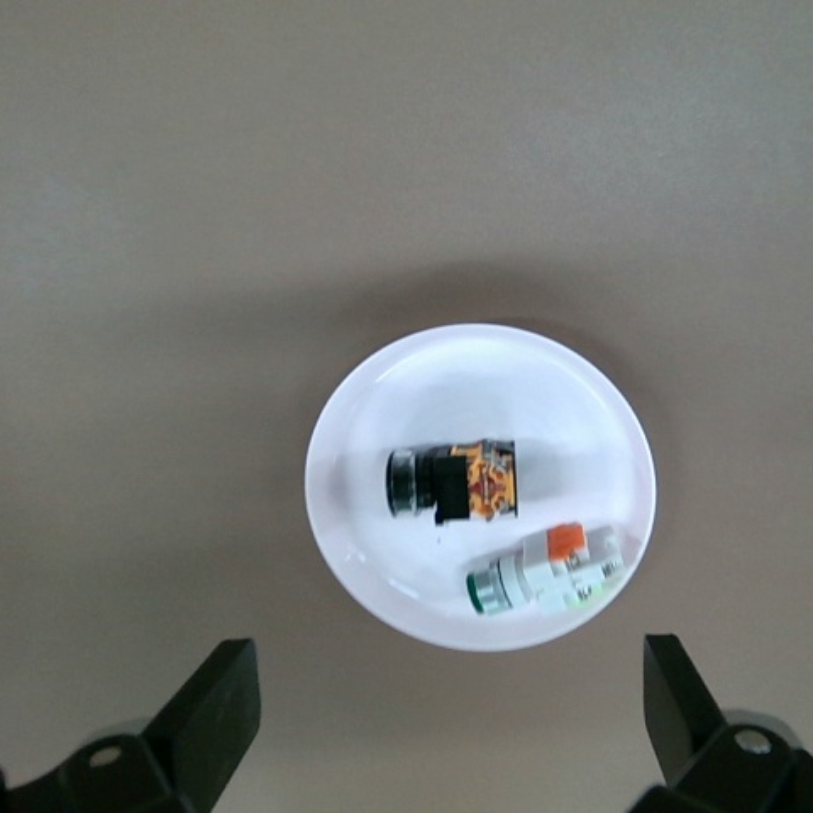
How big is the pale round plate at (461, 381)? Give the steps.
True size ≈ 18.5 cm
Opposite edges: (305, 487), (654, 487)
Size in pixels = 654 - 305 = 349 px
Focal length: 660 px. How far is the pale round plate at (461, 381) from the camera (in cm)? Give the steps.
Distance = focal length * true size / size in pixels = 660 * 18.5 / 349 = 35.0 cm
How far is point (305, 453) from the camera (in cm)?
36.4
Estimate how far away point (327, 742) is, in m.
0.416
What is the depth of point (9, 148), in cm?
32.7
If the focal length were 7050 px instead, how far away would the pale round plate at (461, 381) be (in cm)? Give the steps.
Distance = focal length * true size / size in pixels = 7050 * 18.5 / 349 = 373.7 cm
